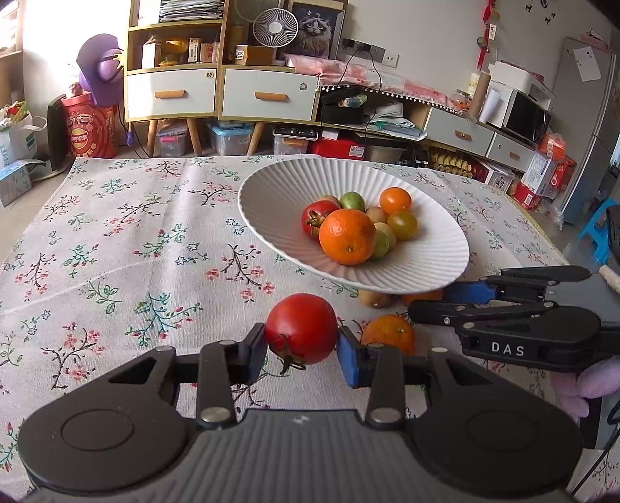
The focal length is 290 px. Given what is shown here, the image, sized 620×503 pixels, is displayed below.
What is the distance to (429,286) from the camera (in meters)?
0.182

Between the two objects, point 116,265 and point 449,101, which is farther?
point 449,101

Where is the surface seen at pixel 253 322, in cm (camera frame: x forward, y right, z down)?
(19.5, -3.3, 3.9)

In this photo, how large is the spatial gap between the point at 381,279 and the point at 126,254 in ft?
0.679

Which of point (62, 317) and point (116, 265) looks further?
point (116, 265)

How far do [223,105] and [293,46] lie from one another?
0.458 metres

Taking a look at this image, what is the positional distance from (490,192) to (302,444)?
0.593 m

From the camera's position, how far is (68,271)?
190mm

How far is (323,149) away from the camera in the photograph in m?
1.178

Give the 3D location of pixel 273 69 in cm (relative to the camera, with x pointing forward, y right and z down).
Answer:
(89.5, -10.3, -73.2)

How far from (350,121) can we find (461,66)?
0.883 meters

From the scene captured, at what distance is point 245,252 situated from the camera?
243 millimetres

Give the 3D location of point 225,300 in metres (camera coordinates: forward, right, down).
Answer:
(0.205, -0.055, 0.026)

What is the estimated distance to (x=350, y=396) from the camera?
165mm

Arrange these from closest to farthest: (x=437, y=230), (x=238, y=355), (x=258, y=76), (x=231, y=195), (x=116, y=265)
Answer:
(x=238, y=355), (x=116, y=265), (x=437, y=230), (x=231, y=195), (x=258, y=76)

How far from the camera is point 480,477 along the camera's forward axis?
3.5 cm

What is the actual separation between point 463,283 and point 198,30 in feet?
4.250

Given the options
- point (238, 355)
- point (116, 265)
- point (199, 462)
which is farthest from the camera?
point (116, 265)

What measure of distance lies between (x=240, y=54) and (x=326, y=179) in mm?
913

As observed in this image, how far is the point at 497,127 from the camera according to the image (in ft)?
3.963

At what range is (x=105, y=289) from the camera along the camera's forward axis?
0.615ft

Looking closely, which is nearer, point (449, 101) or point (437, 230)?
point (437, 230)

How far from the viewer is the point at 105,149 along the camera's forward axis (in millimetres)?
992
